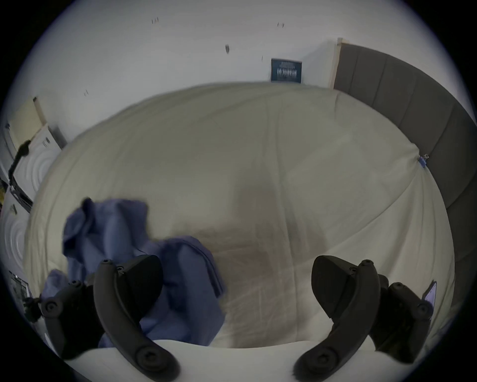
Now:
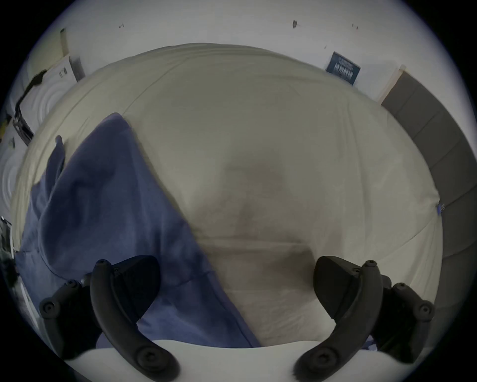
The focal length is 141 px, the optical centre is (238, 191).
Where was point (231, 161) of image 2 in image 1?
[167, 210]
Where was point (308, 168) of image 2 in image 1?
[227, 197]
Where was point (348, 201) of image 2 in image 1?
[277, 213]
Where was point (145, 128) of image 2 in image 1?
[117, 197]
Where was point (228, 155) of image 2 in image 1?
[165, 206]
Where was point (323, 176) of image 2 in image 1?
[244, 199]
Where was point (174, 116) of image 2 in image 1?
[133, 184]
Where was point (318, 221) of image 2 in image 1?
[238, 241]
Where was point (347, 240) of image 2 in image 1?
[279, 252]
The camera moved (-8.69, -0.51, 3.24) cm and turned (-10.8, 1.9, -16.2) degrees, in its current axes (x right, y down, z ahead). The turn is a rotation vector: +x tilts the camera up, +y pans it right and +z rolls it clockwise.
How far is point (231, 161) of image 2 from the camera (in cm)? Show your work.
Match in image 1: (167, 210)
Lens distortion: too large to triangulate
Depth by eye ≈ 12.5 cm
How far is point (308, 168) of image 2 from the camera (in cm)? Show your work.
Match in image 1: (227, 197)
Lens distortion: too large to triangulate
Depth by eye ≈ 13.2 cm
